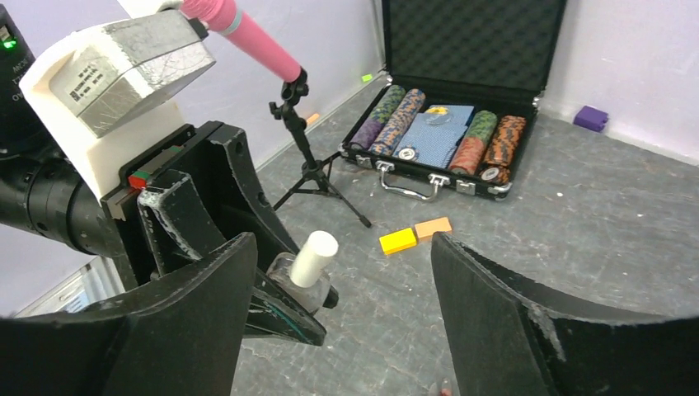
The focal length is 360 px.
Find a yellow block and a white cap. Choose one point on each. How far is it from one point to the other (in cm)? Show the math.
Yellow block: pixel (399, 241), depth ≈ 52.9 cm
White cap: pixel (319, 251), depth ≈ 17.1 cm
Gap in the image plane ≈ 9.7 cm
Depth gap = 52.9 − 17.1 = 35.8 cm
Straight-line distance = √(gap in the image plane² + depth gap²) = √(9.7² + 35.8²) = 37.1 cm
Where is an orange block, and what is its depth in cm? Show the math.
Location: (443, 223)
Opposite edges: (416, 234), (450, 224)
Size in the image = √((450 − 416)² + (234 − 224)²) = 35 px
True size ≈ 5.2 cm
Depth = focal length × true size / size in the image = 360 × 5.2 / 35 = 53.5 cm
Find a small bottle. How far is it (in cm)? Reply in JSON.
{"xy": [297, 272], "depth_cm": 18.5}
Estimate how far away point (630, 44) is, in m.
0.501
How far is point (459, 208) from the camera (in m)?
0.553
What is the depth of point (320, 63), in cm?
79.3
